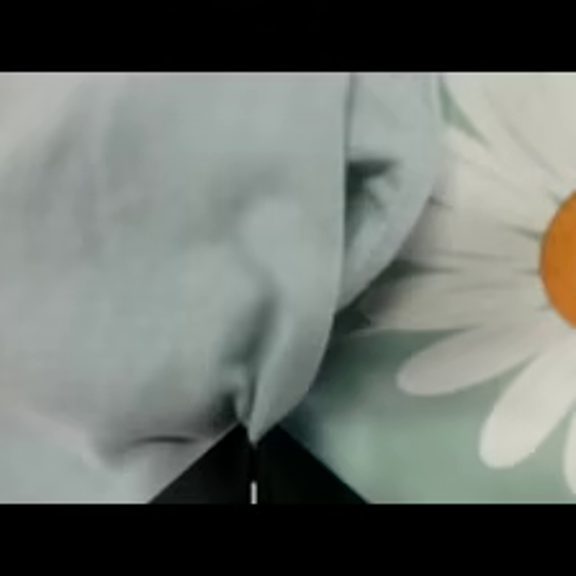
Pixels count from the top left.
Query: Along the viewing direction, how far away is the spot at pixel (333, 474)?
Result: 14.7 centimetres.
